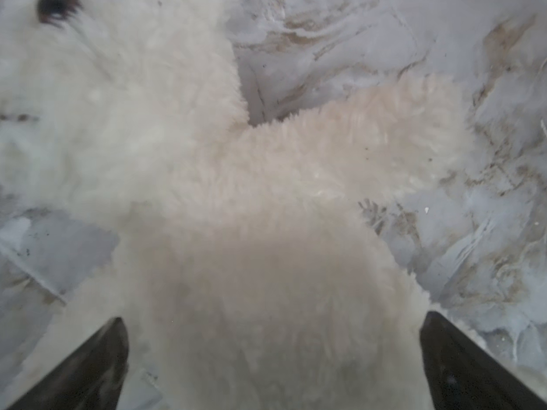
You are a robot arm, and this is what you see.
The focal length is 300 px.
Input: fingertips—the dark eye seen at 58,4 distance?
Output: ~130 millimeters
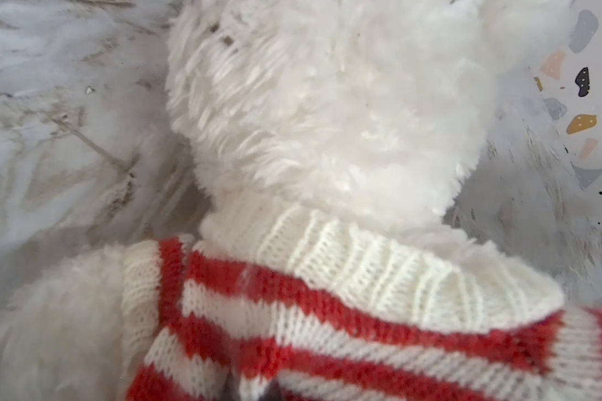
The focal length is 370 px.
Input: fingertips—the collar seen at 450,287 distance?
Output: ~55 millimeters
